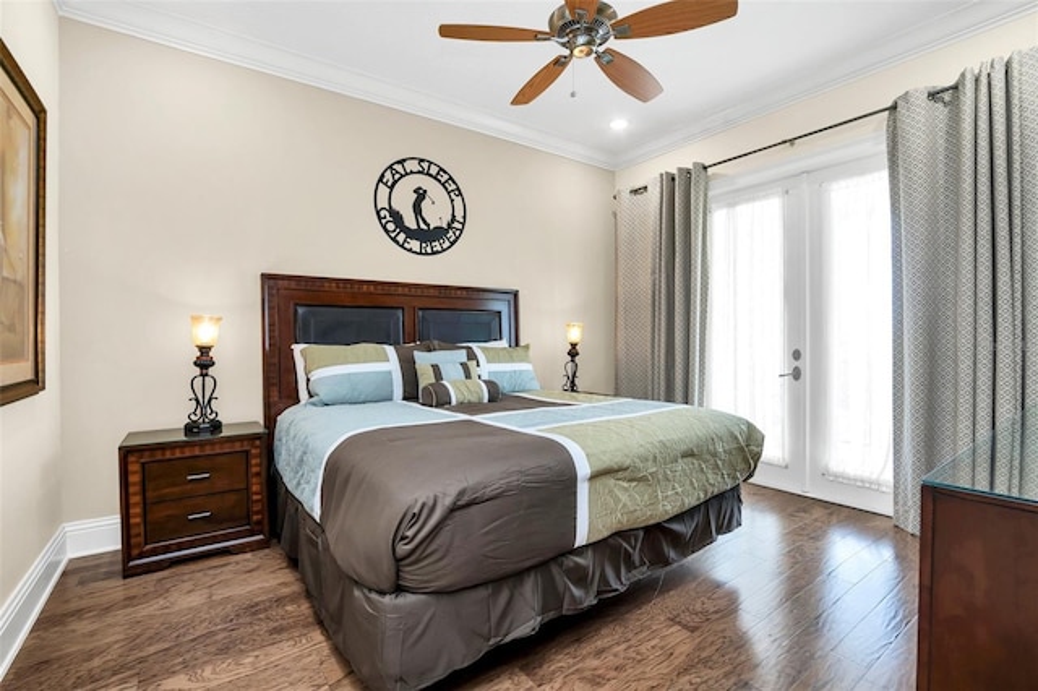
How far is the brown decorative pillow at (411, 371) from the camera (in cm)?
313.6
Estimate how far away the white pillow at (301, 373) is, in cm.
309.0
